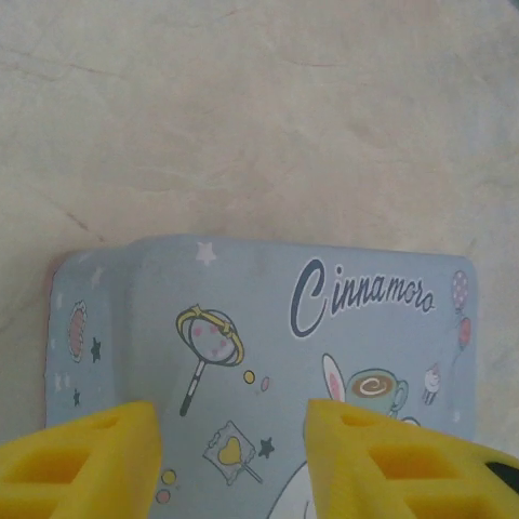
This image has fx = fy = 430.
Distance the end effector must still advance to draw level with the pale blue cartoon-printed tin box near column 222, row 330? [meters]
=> 0.015m
